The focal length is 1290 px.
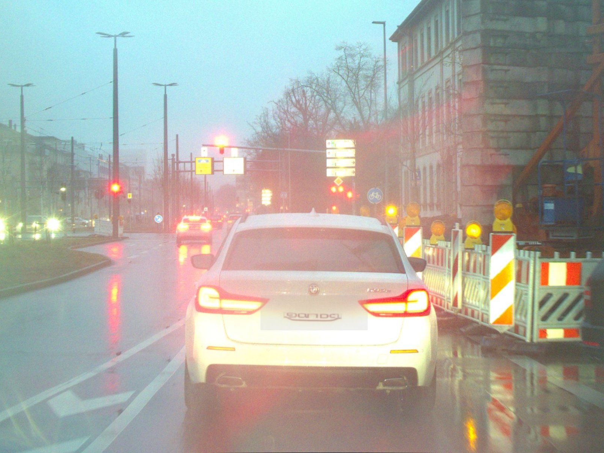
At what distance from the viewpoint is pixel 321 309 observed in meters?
8.27

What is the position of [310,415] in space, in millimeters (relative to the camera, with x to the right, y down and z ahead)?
(57, 1207, 8327)

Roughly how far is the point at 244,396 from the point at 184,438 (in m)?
0.46

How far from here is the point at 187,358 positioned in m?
8.21

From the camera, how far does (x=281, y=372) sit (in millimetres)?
8233

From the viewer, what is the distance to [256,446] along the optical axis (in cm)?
817

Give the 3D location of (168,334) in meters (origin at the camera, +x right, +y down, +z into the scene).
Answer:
(-0.85, 0.68, 8.27)

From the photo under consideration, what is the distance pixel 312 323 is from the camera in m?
8.23

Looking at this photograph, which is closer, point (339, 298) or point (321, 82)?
point (339, 298)

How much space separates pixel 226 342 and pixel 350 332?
0.79 m

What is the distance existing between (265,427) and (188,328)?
0.79 m

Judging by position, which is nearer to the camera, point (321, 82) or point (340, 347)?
point (340, 347)

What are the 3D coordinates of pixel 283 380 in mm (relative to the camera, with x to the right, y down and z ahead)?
(-116, 966, 8191)

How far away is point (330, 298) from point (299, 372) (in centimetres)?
50

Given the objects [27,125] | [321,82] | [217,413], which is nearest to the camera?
[217,413]

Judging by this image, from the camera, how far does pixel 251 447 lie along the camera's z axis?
8197mm

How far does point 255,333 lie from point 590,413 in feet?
22.1

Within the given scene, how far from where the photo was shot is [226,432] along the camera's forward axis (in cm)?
812

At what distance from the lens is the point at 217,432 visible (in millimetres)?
8143

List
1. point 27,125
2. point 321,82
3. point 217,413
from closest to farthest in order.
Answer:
1. point 217,413
2. point 27,125
3. point 321,82

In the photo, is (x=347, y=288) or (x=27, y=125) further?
(x=27, y=125)

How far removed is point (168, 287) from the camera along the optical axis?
8.24 metres

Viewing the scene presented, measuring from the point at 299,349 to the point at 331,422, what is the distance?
1.64ft
